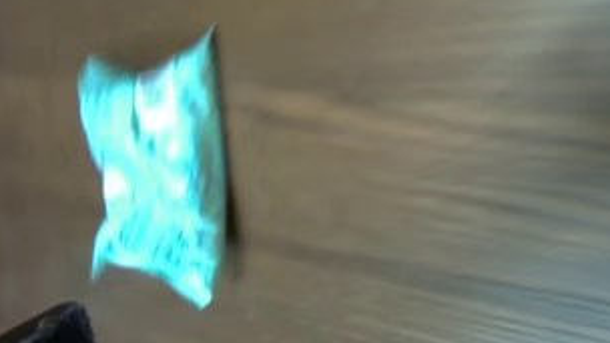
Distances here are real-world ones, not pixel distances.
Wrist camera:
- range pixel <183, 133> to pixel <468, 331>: 15.5 cm
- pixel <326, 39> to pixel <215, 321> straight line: 17.1 cm
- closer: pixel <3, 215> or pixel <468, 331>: pixel <468, 331>
